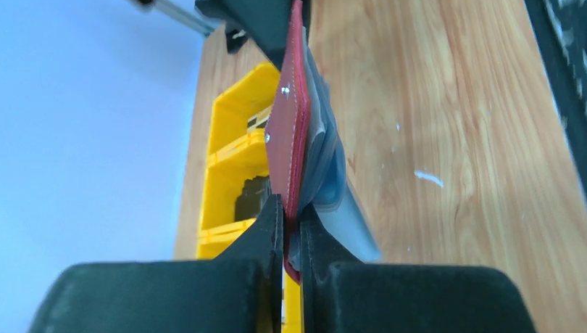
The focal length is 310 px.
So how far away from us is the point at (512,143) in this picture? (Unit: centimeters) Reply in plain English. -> The scene depth at the point at (512,143) is 26 cm.
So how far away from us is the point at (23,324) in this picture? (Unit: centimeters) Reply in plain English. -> The scene depth at the point at (23,324) is 52 cm.
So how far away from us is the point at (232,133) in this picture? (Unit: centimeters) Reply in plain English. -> The scene depth at the point at (232,133) is 55 cm.
